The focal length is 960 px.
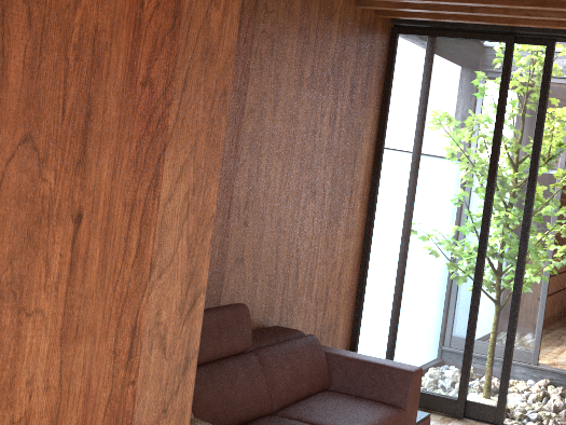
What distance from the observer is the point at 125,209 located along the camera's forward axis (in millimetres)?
2231

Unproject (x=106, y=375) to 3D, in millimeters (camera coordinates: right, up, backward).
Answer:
(-410, -380, -2258)

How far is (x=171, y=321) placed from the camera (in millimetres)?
2480

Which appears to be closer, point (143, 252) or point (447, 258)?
point (143, 252)

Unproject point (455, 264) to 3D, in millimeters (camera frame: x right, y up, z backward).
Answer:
(1027, -311, -5649)

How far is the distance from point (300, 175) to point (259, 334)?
899mm

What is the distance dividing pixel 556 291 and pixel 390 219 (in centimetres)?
462

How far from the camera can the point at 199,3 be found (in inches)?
93.6

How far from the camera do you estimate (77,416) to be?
218 centimetres

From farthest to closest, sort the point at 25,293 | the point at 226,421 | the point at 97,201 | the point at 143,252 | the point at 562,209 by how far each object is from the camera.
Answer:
the point at 562,209 > the point at 226,421 > the point at 143,252 > the point at 97,201 > the point at 25,293

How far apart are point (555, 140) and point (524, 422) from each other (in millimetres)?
1931

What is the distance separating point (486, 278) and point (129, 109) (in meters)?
3.81

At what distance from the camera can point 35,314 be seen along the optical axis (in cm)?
201

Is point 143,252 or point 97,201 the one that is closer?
point 97,201

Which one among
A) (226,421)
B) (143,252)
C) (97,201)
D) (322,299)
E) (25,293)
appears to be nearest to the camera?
(25,293)

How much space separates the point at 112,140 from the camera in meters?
2.15

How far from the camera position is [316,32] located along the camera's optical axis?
4.90m

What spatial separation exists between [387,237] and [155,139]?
3685 millimetres

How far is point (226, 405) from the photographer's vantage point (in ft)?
12.6

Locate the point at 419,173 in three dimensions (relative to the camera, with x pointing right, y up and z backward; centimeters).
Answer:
(83, 24, -574)

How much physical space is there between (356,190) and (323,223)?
0.45 meters

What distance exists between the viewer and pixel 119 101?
2.15 meters

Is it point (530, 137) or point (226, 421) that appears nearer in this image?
point (226, 421)
